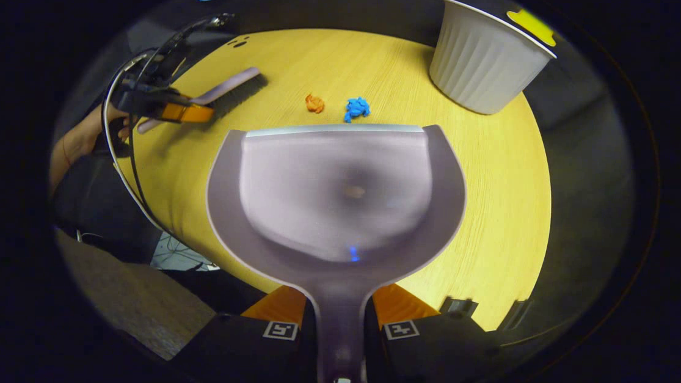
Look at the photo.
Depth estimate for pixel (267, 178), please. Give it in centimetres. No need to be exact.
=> 17 cm
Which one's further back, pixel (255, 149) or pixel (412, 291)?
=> pixel (412, 291)
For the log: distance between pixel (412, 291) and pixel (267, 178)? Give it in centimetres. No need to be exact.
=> 22 cm
